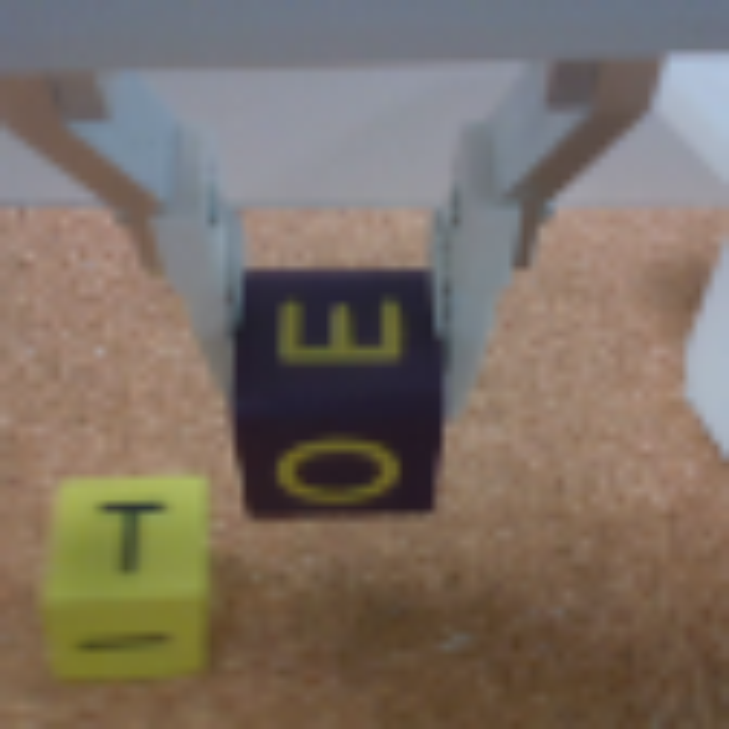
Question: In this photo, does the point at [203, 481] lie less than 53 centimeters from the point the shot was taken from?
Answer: yes

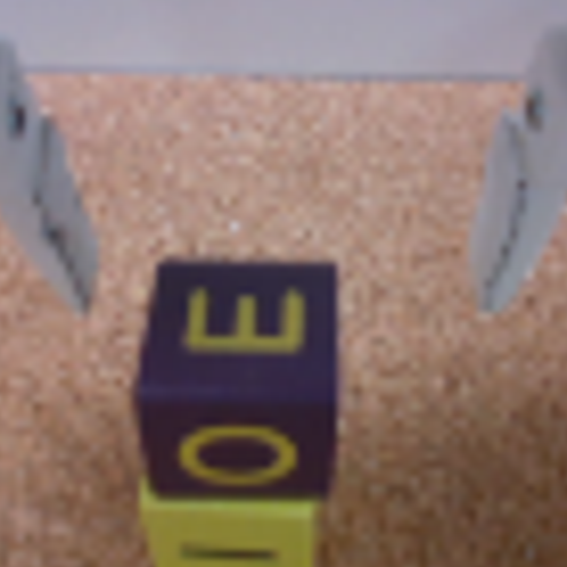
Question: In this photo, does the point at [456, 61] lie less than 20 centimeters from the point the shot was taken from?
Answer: no

